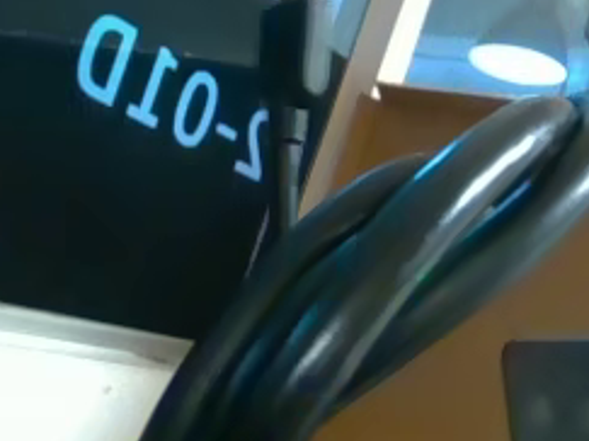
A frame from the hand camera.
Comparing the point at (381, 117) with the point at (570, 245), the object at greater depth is the point at (381, 117).
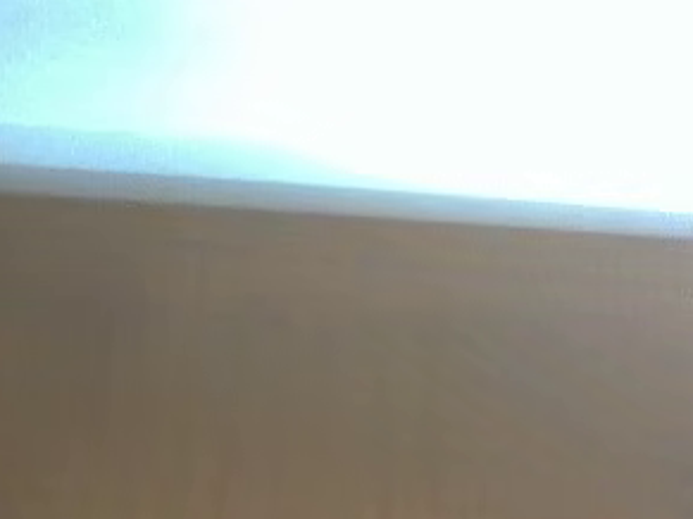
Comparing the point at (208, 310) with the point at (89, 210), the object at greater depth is the point at (89, 210).
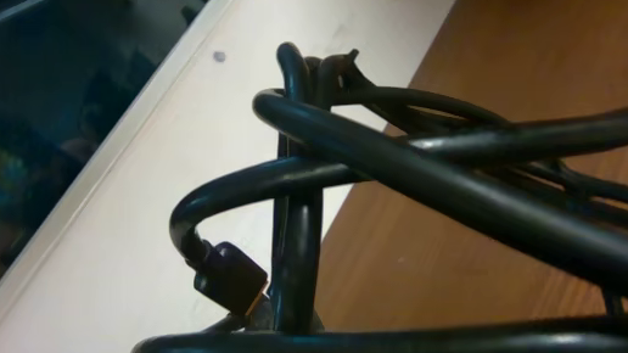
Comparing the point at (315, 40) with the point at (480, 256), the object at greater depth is the point at (315, 40).
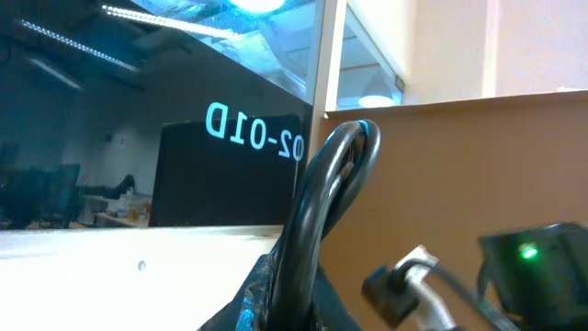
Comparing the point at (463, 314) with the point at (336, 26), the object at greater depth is the point at (336, 26).
